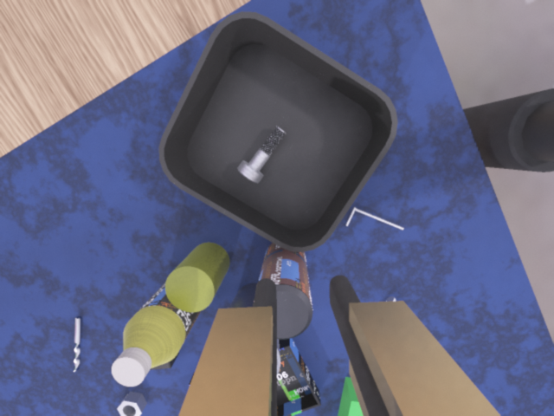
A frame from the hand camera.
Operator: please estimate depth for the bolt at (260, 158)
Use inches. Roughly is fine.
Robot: I'd say 13 in.
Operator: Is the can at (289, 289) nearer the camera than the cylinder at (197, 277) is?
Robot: Yes
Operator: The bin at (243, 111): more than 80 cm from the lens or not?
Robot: No
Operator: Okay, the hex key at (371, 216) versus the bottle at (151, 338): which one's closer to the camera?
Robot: The bottle is in front.
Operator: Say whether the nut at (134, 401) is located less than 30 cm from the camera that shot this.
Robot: No
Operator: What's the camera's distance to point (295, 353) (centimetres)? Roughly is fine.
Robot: Somewhere near 38 cm.
